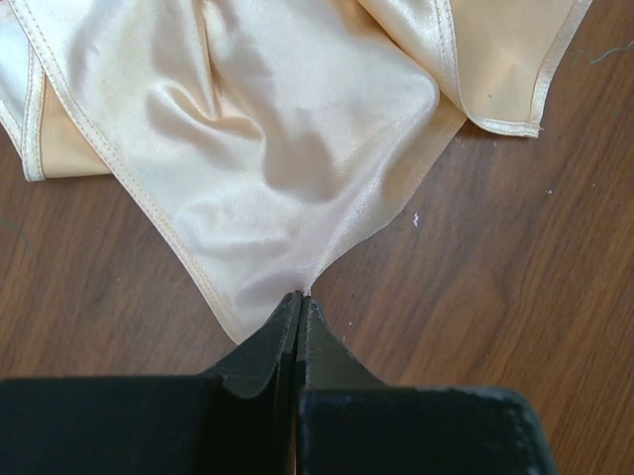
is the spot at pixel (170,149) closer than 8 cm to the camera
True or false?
false
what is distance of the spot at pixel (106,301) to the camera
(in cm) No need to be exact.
22 cm
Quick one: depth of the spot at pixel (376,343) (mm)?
234 mm
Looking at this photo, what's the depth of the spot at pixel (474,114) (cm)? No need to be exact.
22 cm
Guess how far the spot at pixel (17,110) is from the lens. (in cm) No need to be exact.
19 cm
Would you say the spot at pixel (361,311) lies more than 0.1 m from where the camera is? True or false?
true
